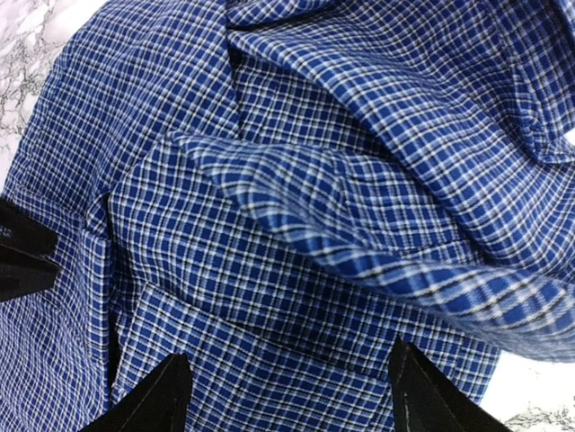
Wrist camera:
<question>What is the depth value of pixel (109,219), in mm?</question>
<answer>Around 121 millimetres.</answer>
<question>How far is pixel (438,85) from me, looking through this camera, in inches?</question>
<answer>It's about 4.8 inches away.</answer>
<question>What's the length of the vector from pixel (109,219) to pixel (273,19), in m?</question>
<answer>I get 0.115 metres.</answer>
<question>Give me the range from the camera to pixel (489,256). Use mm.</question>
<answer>The camera is 96 millimetres from pixel (489,256).</answer>
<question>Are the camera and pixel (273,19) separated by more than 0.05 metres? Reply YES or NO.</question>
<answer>YES</answer>
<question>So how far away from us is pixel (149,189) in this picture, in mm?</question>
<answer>119 millimetres, roughly.</answer>
